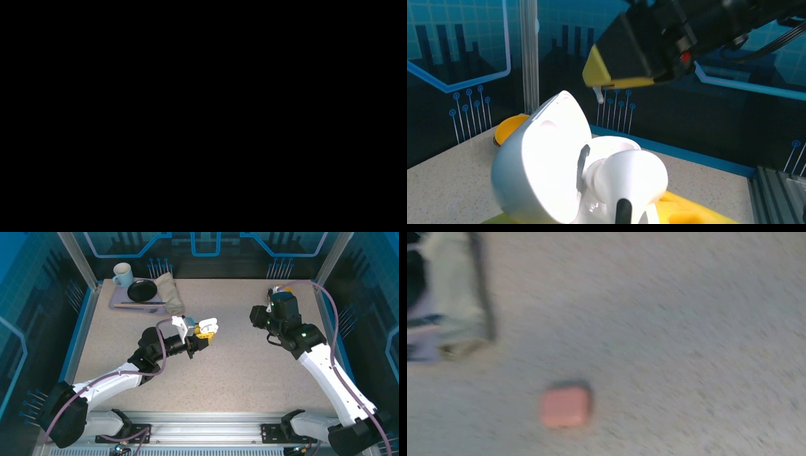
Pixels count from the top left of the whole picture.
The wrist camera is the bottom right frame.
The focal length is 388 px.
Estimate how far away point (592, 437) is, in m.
0.409
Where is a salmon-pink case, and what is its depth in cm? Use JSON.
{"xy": [565, 404], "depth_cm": 41.5}
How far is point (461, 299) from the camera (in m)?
0.535
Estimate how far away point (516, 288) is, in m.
0.547
